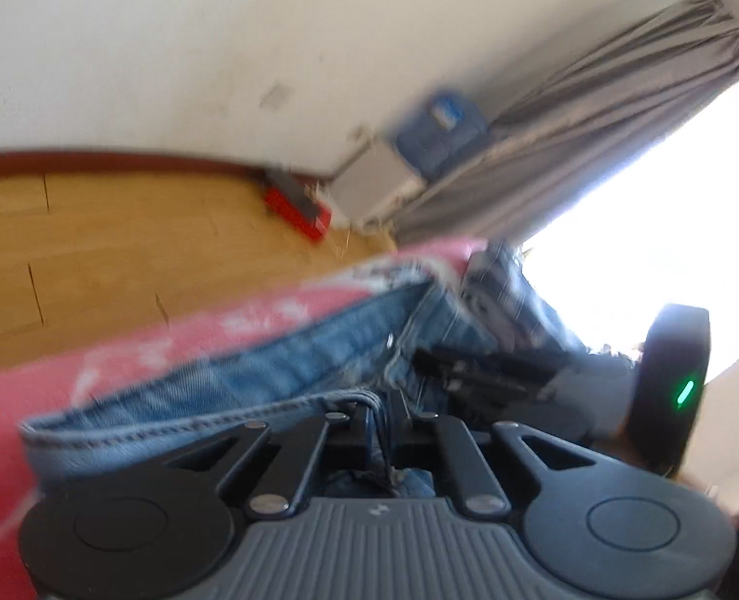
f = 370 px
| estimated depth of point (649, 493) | 4.7 cm |
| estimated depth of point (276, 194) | 116.8 cm |
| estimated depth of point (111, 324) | 56.9 cm |
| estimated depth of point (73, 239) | 56.6 cm |
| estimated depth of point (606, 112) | 122.8 cm |
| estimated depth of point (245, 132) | 97.8 cm |
